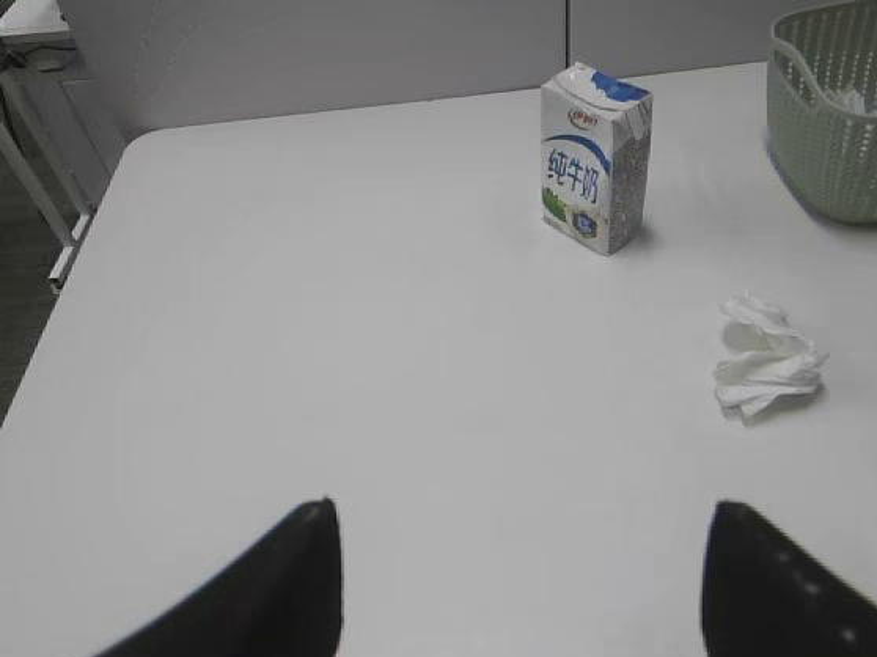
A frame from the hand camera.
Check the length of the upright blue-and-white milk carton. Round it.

11 centimeters

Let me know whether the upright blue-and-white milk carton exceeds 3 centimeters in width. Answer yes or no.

yes

